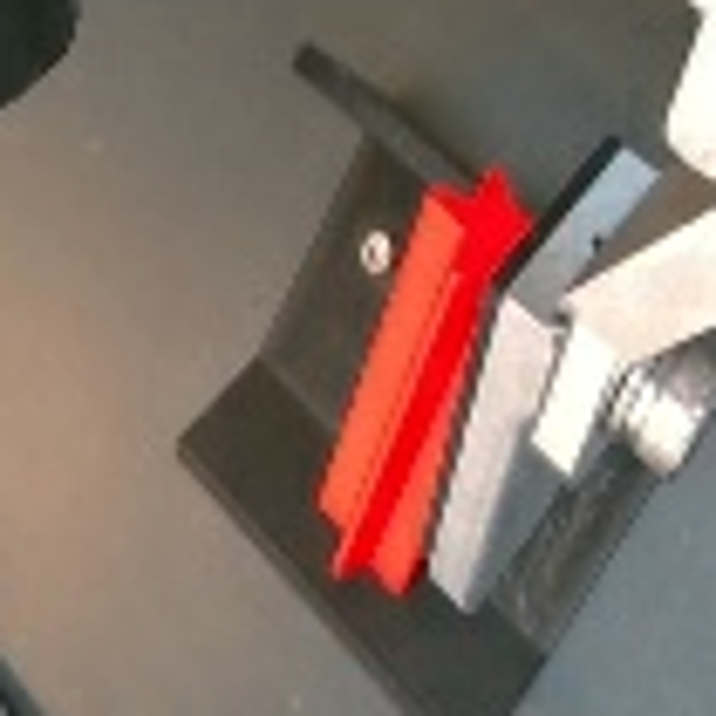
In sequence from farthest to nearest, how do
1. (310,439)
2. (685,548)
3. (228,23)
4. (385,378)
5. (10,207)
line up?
(10,207)
(228,23)
(310,439)
(685,548)
(385,378)

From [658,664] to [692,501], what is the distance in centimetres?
3.8

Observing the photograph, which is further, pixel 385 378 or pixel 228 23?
pixel 228 23

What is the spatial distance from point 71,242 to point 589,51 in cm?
18.9

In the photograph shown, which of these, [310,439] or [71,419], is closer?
[310,439]

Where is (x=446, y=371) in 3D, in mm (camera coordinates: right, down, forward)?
(22, 3, 282)

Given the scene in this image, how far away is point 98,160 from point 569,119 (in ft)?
0.549

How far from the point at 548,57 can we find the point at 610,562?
0.116 metres

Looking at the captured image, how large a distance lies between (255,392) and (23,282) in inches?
4.40

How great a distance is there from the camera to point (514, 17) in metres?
0.345

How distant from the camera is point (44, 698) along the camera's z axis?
0.403 metres

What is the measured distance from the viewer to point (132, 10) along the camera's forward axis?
0.389 m

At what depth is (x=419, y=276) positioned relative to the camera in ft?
0.908

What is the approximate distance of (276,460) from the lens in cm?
34.6

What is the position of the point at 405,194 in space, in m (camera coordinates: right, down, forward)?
(0.014, -0.038, 0.348)

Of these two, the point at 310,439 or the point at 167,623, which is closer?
the point at 310,439

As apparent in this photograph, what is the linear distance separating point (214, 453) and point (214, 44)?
0.112 meters

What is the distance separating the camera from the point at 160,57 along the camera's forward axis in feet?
1.262

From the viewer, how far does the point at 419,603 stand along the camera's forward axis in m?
0.332

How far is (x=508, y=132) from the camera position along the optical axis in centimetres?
34.5

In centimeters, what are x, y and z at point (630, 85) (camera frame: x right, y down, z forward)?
(7.8, -5.9, 33.4)

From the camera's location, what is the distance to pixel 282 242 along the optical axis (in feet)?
1.212

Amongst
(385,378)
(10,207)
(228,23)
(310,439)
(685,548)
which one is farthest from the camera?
(10,207)
